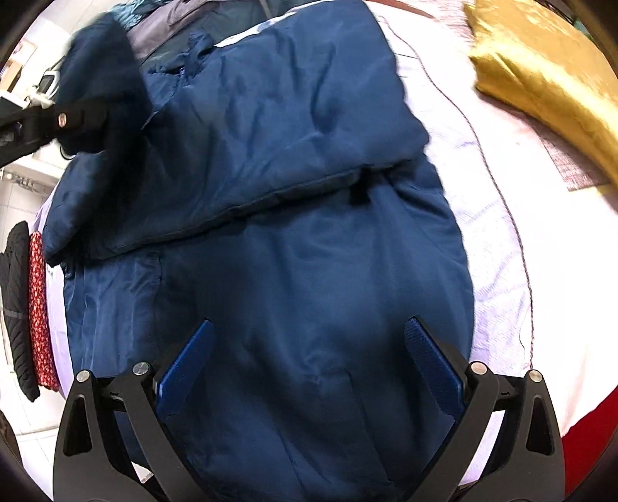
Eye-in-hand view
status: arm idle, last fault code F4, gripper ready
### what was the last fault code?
F4

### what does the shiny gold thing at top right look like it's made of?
satiny fabric

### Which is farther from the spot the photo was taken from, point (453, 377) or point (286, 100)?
Point (286, 100)

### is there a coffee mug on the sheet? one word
No

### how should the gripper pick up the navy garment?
Pinch a raised fold of the fabric gently and lift slowly so it doesn't snag.

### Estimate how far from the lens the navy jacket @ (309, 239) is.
About 165 mm

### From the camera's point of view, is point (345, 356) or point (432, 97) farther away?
Point (432, 97)

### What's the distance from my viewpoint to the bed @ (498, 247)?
About 140 mm

